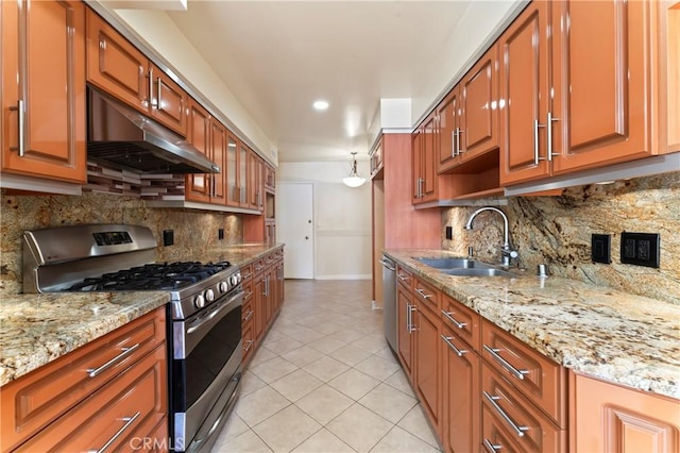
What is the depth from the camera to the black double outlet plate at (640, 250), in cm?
104.8
